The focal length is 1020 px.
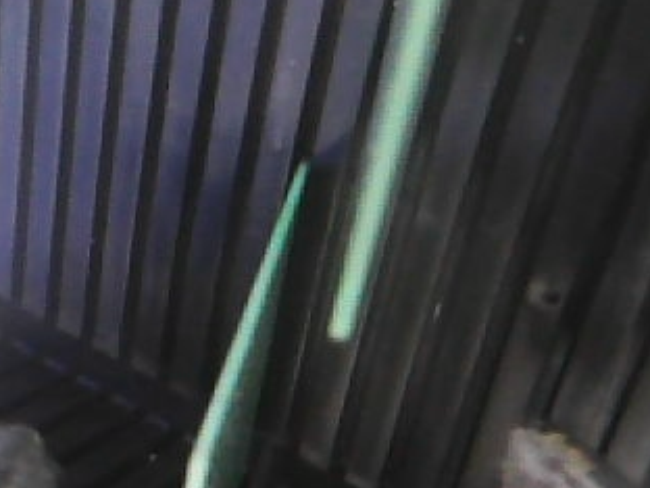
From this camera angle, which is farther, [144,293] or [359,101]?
[144,293]

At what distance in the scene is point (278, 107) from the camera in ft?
0.531

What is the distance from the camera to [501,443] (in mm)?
162

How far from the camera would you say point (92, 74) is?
0.574 feet

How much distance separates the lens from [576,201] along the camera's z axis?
14.6 cm

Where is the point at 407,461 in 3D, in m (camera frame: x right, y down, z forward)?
(0.014, 0.036, 0.171)

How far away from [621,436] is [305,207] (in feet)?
0.193

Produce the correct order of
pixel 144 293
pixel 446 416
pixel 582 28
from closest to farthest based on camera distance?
pixel 582 28, pixel 446 416, pixel 144 293

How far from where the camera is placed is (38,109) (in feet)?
0.604

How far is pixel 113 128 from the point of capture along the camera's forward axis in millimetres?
178

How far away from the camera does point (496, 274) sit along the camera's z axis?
0.154 m

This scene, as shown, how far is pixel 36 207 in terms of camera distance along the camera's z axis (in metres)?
0.191

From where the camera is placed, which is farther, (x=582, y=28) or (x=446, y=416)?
(x=446, y=416)

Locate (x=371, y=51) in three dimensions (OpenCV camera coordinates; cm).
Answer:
(0.7, -2.8, 15.1)

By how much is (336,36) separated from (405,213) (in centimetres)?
2.9

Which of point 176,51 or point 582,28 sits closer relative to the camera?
point 582,28

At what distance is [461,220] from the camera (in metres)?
0.154

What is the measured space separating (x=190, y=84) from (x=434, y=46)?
42 mm

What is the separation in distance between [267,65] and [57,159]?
4.8cm

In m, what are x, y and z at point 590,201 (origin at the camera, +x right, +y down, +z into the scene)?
(0.037, -0.006, 0.145)

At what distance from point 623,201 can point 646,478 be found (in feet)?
0.135

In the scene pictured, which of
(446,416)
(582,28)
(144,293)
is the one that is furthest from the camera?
(144,293)

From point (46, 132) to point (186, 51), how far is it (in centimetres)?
3.6
